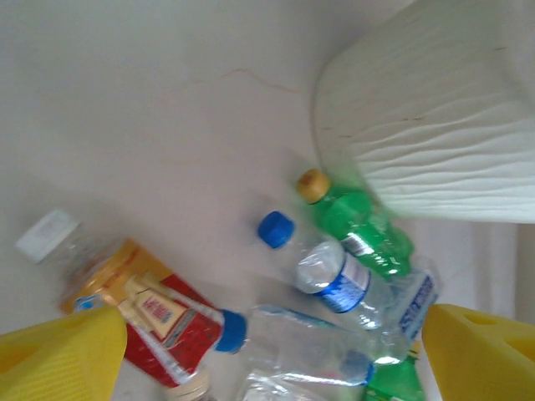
Which side of the yellow cap located at <313, 185> would I tap, left or right as seen in the image, to move it closer to the green bottle located at <394, 382>?

Left

From the camera's view, to sweep the green bottle located at <394, 382> away from the gripper, do you sweep to the right?

Yes

Sweeping your gaze down the frame from its upper edge, which would you notice first, the yellow cap located at <313, 185> or the green bottle located at <394, 382>?

The yellow cap

Reading the photo as a north-up map, which of the yellow cap located at <313, 185> or the green bottle located at <394, 382> would you reach first when walking in from its southern edge?

The green bottle

